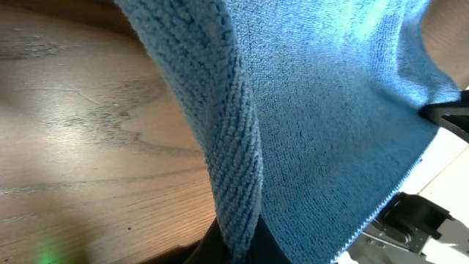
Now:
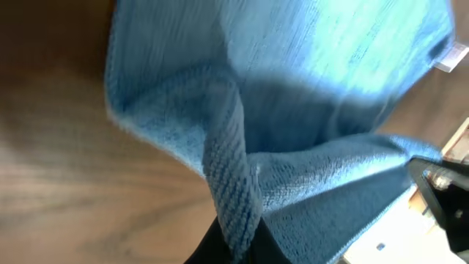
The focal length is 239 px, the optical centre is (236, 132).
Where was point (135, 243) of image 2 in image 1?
[141, 125]
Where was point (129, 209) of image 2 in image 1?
[115, 70]
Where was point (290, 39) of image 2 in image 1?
out of view
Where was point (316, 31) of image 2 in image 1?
out of view
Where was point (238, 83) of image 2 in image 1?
out of view
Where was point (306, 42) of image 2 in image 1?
out of view
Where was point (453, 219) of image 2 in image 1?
out of view
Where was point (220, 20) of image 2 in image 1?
out of view
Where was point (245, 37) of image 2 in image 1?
out of view
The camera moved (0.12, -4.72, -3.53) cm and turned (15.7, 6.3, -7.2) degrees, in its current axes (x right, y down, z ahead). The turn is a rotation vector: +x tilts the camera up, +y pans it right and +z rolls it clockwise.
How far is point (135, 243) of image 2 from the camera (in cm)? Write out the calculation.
Same point in image 1: (141, 125)
Lens distortion: small
Without the rotation = (141, 125) rotated by (-15.7, -6.3, 7.2) degrees = (104, 178)
Disparity in y = 178 - 243 = -65 px
Pixels from centre = 178 - 132 = 46 px
Depth = (focal length * move down - pixels from centre * move ahead) / disparity = (239 * (-4.72) - 46 * (-3.53)) / (-65) = (-1128.08 - (-162.38)) / (-65) = -965.7 / (-65) = 14.9 cm
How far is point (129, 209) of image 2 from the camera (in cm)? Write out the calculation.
Same point in image 1: (115, 70)
Lens distortion: small
Without the rotation = (115, 70) rotated by (-15.7, -6.3, 7.2) degrees = (91, 119)
Disparity in y = 119 - 209 = -90 px
Pixels from centre = 119 - 132 = -13 px
Depth = (focal length * move down - pixels from centre * move ahead) / disparity = (239 * (-4.72) - (-13) * (-3.53)) / (-90) = (-1128.08 - 45.89) / (-90) = -1173.97 / (-90) = 13.0 cm
